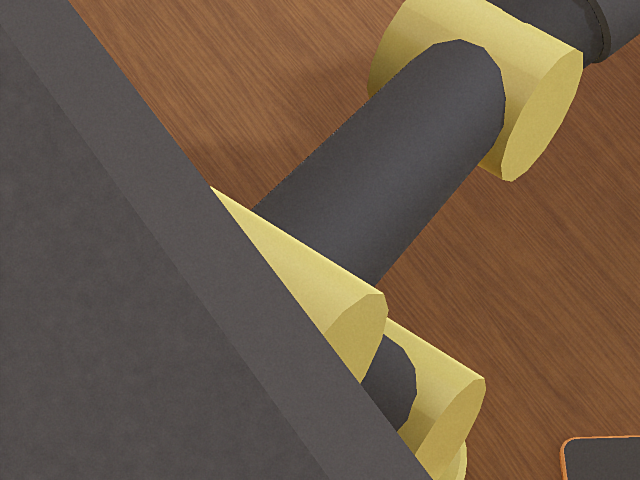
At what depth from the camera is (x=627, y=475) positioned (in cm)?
103.9

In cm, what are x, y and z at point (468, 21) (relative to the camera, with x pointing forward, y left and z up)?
(97.7, -8.3, 12.2)

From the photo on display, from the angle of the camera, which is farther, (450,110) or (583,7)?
(583,7)

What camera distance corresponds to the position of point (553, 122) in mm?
1017

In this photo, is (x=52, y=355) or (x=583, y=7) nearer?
(x=52, y=355)

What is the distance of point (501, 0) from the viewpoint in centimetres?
100.1

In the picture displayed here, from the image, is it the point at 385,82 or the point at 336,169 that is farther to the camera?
the point at 385,82

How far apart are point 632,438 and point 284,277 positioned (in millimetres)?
414

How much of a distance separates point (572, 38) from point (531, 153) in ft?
0.230

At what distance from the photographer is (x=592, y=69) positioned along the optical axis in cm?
122.8

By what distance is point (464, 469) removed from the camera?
39.97 inches

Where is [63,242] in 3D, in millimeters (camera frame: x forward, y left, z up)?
(552, 81, -1)

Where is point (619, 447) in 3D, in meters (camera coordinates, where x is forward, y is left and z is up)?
(1.050, -0.180, -0.125)

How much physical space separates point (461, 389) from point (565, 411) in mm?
165

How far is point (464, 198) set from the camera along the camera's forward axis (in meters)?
1.165

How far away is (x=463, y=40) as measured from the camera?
38.18 inches

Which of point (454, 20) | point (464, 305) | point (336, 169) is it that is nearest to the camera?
point (336, 169)

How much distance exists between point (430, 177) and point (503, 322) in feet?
0.900

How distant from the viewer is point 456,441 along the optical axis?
97.8cm

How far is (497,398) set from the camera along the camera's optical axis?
1.078 m

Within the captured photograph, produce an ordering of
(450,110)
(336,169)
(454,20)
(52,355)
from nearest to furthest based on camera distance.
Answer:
(52,355), (336,169), (450,110), (454,20)

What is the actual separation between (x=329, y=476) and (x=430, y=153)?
47.0 centimetres

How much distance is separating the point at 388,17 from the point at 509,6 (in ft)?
0.888
